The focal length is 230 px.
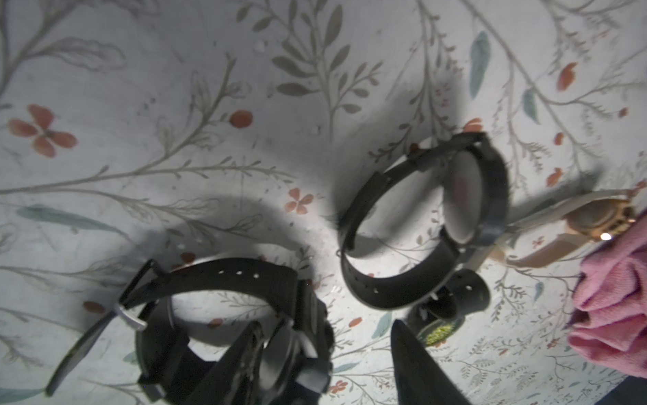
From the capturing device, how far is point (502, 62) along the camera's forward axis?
99mm

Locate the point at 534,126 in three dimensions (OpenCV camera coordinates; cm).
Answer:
(11.0, -3.7, 11.9)

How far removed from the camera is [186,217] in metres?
0.092

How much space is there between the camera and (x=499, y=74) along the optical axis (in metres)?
0.102

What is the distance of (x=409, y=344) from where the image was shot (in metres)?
0.078

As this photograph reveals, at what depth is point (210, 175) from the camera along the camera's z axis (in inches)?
3.47

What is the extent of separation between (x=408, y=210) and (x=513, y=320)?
181mm

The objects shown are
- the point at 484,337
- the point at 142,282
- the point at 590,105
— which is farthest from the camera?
the point at 484,337

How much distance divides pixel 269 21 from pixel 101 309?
128 millimetres

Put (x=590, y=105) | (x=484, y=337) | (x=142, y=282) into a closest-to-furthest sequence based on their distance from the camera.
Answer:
(x=142, y=282) → (x=590, y=105) → (x=484, y=337)

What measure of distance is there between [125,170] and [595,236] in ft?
0.800

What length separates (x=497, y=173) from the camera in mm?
79

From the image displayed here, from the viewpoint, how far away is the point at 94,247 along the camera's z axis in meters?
0.088

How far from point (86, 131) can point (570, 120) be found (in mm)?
216

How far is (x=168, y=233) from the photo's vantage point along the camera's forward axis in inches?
3.67

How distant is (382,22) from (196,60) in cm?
6.4

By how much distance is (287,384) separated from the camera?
0.086 metres

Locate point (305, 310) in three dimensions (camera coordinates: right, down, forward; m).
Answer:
(-0.007, 0.040, 0.093)

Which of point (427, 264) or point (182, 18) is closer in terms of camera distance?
point (182, 18)

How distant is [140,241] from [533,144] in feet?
0.638

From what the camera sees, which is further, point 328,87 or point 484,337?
point 484,337

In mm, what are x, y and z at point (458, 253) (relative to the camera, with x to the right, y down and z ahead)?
(56, 20, 95)
